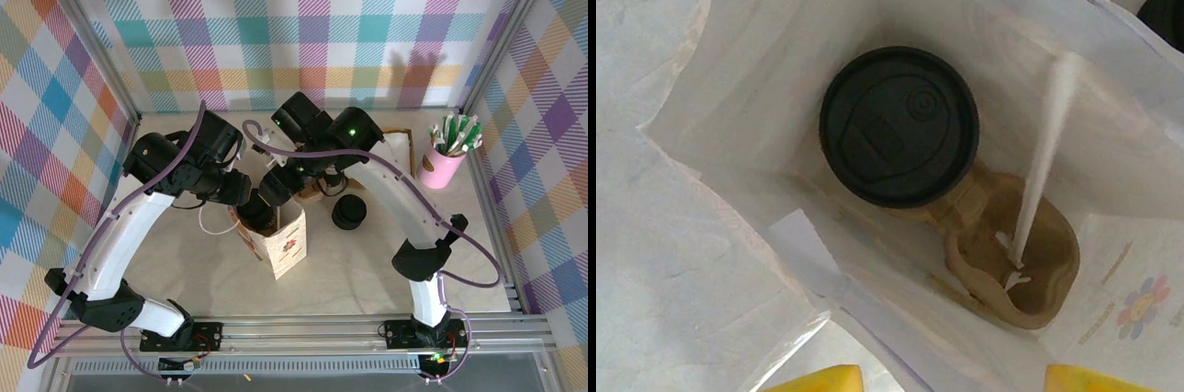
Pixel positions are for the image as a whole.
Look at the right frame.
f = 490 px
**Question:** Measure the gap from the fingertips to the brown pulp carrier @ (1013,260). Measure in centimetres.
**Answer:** ~31.1 cm

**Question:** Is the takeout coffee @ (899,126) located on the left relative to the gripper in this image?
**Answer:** Yes

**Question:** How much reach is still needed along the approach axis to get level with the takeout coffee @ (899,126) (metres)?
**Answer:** ~0.182 m

